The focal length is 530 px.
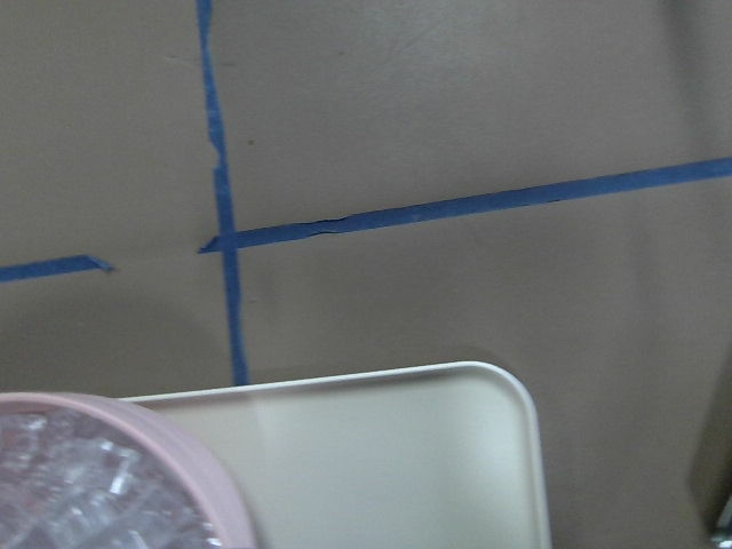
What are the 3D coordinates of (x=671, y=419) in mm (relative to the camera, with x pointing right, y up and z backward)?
(168, -81, -291)

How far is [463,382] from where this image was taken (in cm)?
30.0

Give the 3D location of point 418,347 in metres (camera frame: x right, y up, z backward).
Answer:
(0.029, -0.043, -0.306)

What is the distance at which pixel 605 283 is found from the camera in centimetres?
29.6

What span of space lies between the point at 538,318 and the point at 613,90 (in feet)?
0.445

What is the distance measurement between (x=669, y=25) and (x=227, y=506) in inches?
13.58

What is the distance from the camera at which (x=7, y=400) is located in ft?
0.741

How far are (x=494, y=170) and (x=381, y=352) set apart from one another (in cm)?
12.4

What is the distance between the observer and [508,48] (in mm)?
306

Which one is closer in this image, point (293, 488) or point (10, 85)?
point (293, 488)

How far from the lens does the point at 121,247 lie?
0.328 meters

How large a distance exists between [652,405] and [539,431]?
0.063 meters

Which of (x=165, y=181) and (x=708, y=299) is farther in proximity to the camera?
(x=165, y=181)

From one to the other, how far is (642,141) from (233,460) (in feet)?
0.980

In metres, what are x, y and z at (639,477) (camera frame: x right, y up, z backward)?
(0.150, -0.113, -0.291)

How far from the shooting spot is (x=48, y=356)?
1.087 feet

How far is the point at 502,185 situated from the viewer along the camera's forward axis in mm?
304

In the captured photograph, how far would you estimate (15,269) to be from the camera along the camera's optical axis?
33.5cm

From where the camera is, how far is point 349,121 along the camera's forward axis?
0.315m

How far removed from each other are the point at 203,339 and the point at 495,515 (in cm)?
19.8

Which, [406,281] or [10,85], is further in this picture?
[10,85]
